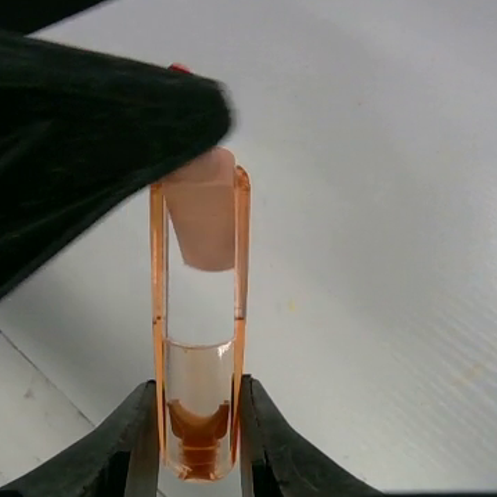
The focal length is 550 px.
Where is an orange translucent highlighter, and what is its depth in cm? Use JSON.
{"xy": [200, 205], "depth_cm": 14.2}
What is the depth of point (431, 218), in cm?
29.5
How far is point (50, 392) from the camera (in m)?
0.37
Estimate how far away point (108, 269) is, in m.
0.36
